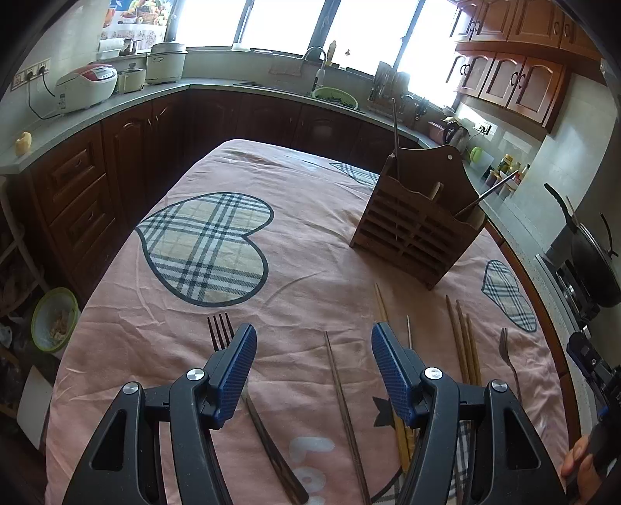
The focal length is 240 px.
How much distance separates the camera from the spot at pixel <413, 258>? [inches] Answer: 13.1 in from the camera.
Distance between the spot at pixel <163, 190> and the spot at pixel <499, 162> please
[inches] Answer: Looks like 85.8 in.
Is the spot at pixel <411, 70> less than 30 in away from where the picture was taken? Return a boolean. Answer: false
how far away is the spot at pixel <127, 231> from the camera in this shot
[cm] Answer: Depth: 94.4 cm.
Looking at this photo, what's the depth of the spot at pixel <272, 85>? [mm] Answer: 1423 mm or so.
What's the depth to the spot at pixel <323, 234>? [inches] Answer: 14.0 in.
